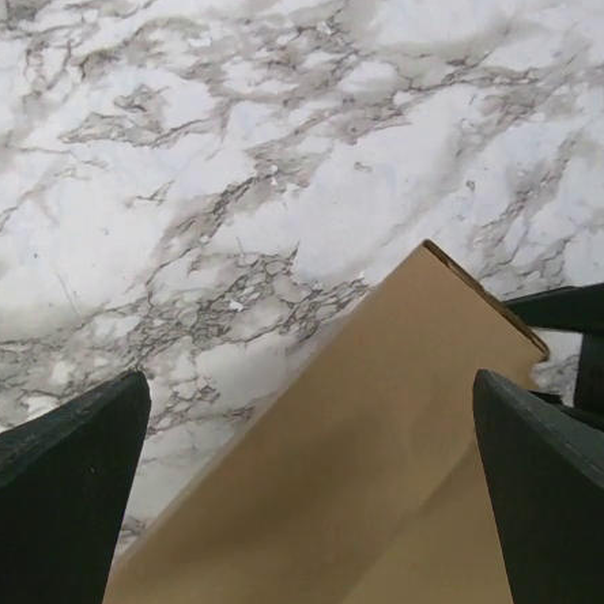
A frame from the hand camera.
Prompt: Figure out the distance from the fingertips to the cardboard at column 329, row 527. Use cm. Reply in plain English.
Response: Close to 7.3 centimeters.

